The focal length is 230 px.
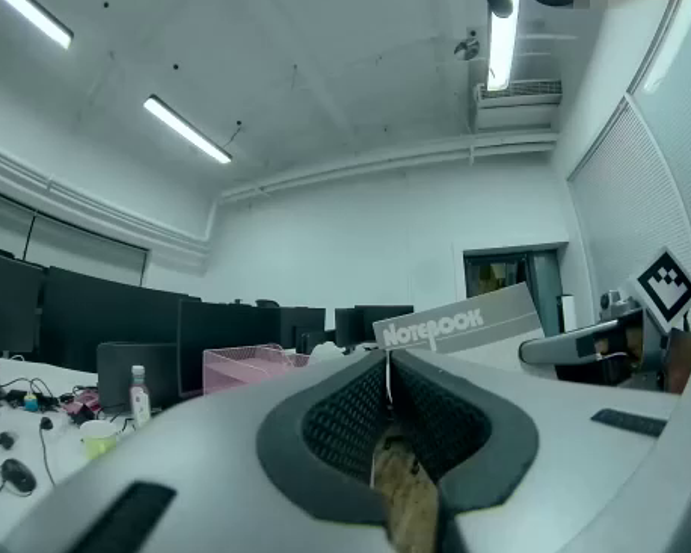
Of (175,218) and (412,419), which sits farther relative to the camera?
(175,218)

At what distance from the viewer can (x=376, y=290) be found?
2.593 metres

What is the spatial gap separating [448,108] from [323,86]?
148.9cm

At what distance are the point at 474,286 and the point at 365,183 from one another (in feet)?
6.332

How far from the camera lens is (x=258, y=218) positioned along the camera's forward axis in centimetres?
361.3

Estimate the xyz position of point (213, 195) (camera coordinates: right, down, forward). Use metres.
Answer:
(-2.403, -1.357, 3.707)

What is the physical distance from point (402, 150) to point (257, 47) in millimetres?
1884

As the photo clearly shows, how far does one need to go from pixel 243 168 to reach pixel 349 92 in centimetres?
223.6

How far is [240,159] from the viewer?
320.3cm

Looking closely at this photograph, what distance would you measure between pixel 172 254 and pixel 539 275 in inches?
204.77

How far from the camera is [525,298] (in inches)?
8.08

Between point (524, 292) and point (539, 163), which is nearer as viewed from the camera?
point (524, 292)

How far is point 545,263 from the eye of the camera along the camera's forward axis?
2019 millimetres

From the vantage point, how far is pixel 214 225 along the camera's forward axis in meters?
4.109

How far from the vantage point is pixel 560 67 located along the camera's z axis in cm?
96.4

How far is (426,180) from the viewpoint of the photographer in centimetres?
251.6

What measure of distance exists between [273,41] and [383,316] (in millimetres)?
2904

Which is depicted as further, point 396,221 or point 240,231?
point 240,231

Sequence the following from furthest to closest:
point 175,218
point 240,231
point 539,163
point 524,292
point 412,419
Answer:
point 240,231, point 175,218, point 539,163, point 524,292, point 412,419

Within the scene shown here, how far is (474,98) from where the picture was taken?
1.651 m

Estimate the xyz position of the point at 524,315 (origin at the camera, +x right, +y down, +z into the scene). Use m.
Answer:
(0.190, 0.049, 0.202)

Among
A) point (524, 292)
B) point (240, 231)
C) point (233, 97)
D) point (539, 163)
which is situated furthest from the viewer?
point (240, 231)

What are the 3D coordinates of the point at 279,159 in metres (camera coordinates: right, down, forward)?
(-1.102, -1.827, 3.322)
